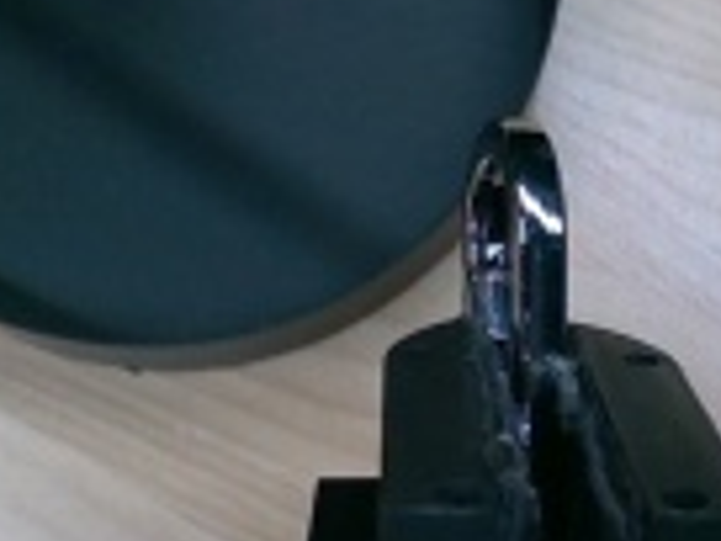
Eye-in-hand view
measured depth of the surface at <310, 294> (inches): 9.2
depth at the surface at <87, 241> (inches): 9.4
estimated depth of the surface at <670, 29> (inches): 9.6
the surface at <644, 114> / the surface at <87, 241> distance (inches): 4.6
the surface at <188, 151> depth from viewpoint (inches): 9.5
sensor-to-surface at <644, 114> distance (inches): 9.5
